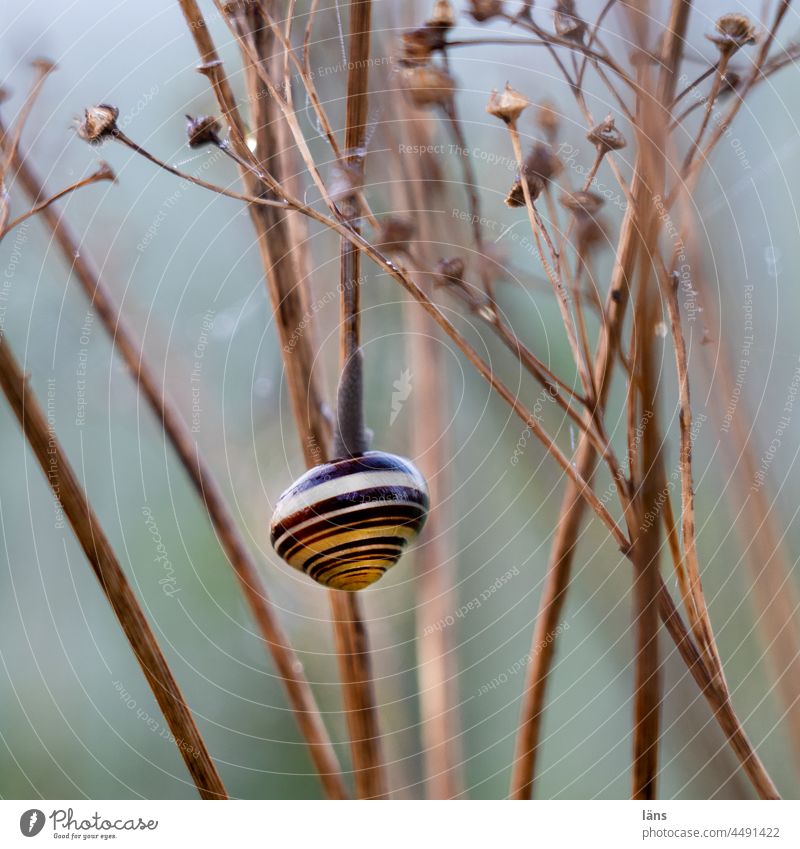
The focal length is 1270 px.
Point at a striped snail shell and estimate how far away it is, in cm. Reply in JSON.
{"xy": [350, 519], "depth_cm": 16.3}
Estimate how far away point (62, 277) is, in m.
0.190
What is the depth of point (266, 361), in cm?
19.3
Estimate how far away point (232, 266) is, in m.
0.195
